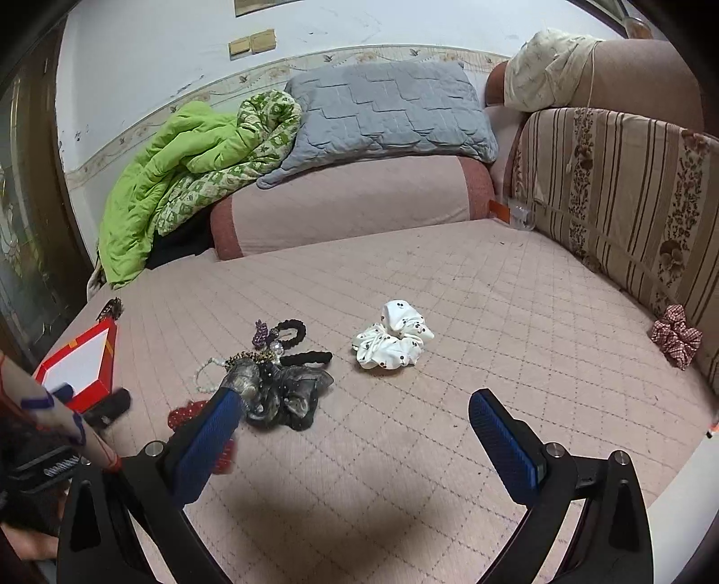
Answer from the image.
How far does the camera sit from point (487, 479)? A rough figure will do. Approximately 17 cm.
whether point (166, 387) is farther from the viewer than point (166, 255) Nope.
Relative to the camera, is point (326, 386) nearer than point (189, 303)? Yep.
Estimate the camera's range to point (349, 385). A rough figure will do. Approximately 28 cm.
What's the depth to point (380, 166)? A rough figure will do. Approximately 64 cm.
